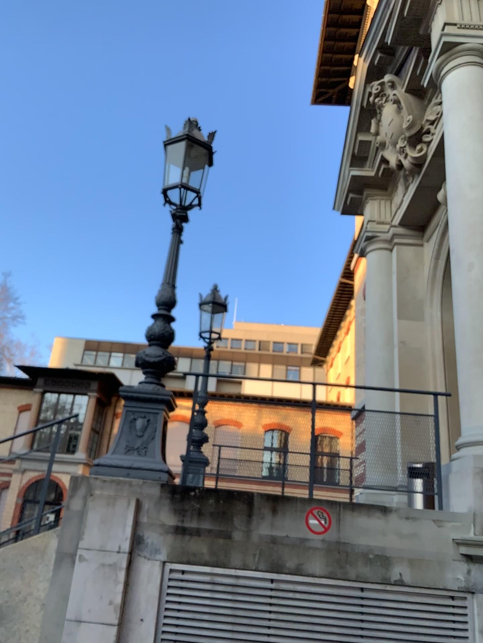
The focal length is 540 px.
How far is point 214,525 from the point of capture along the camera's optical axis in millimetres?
4066

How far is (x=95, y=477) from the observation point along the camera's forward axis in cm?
422

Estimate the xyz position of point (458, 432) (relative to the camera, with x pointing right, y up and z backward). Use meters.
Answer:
(1.91, -1.03, -4.73)

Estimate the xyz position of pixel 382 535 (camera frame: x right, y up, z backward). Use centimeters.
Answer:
(106, -166, -405)

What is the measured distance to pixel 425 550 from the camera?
13.1 ft

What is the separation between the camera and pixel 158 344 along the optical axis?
493 centimetres

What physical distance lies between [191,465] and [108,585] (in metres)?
1.15

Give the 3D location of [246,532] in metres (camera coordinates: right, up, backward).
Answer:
(0.04, -1.64, -4.05)

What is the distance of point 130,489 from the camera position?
13.6 ft

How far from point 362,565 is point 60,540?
2.25 m

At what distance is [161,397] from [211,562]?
56.0 inches

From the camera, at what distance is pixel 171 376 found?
4.96 metres

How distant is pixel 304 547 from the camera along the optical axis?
402 centimetres

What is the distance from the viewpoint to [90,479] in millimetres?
4188

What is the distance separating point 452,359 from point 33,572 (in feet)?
12.8

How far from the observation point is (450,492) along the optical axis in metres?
4.24
